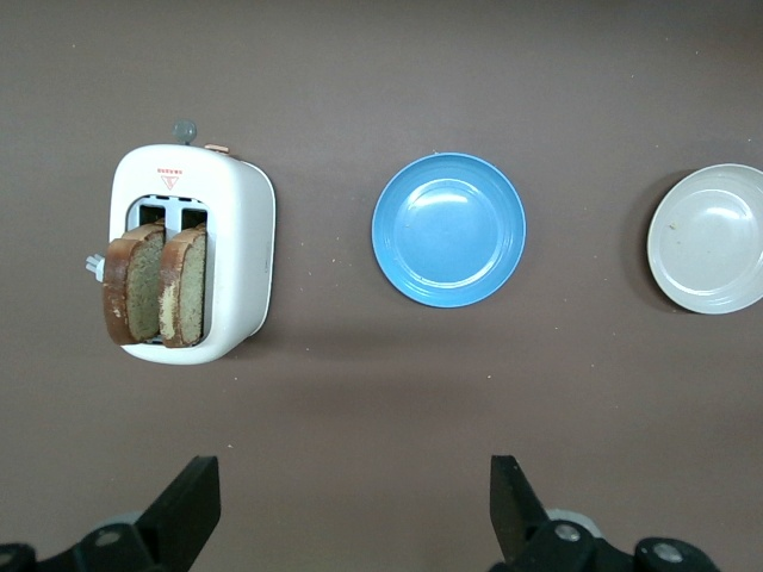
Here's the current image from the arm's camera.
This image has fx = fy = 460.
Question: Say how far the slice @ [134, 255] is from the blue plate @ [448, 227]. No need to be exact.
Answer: 37 centimeters

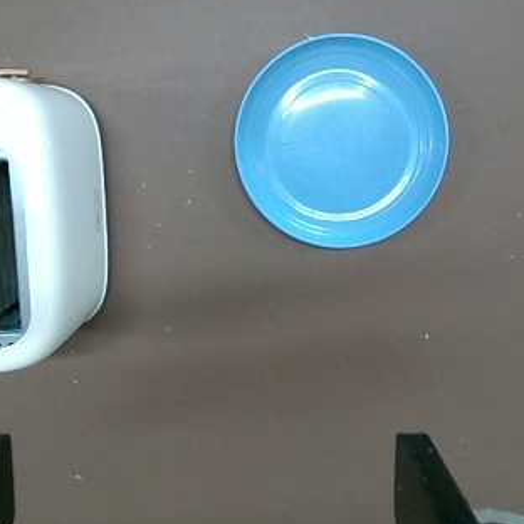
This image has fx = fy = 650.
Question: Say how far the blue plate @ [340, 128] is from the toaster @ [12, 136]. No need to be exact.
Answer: 30 centimeters

